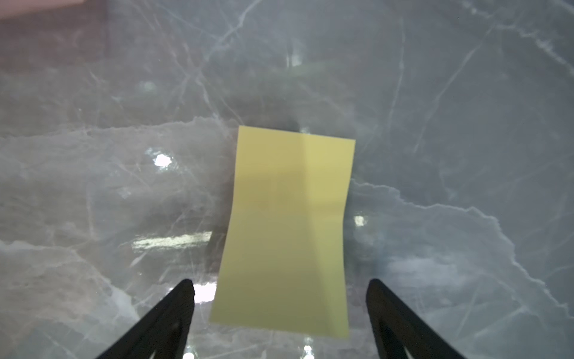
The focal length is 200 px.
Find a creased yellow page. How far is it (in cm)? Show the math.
Position in the image: (285, 230)
Opposite edges: (228, 224), (342, 238)
Size in pixels = √((342 − 228)² + (238 − 224)²) = 115 px
Actual size ≈ 5.3 cm
Distance = focal length × actual size ÷ size in pixels = 200 × 5.3 ÷ 115 = 9.2 cm
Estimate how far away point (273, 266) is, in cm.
8.5
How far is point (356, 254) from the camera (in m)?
0.104
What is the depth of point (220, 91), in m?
0.095
